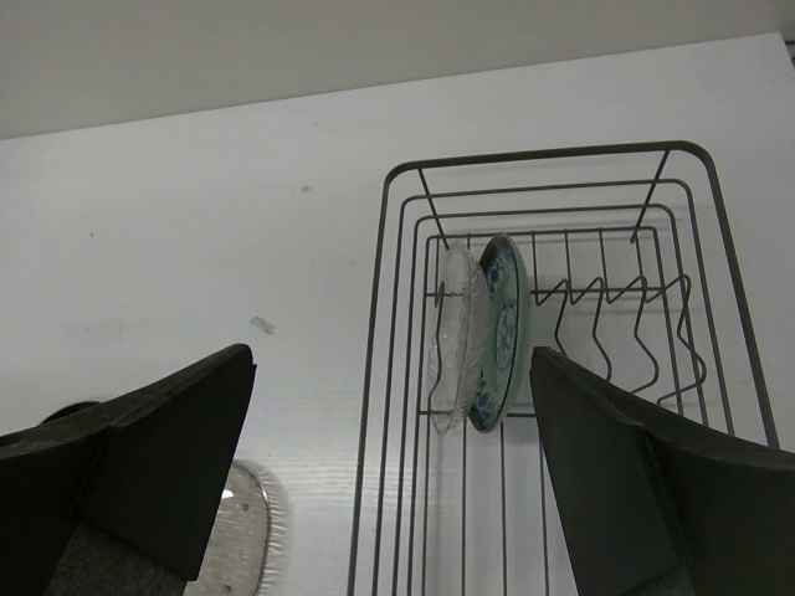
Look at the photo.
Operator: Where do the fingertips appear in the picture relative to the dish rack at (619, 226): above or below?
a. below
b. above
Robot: a
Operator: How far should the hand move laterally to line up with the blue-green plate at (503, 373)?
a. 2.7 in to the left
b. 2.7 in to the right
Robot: b
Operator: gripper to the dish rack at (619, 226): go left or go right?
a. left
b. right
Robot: b
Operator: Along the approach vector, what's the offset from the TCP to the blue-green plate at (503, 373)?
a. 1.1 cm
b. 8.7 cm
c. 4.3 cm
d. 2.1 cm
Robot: b
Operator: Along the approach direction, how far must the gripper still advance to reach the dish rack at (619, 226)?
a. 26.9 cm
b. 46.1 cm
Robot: a
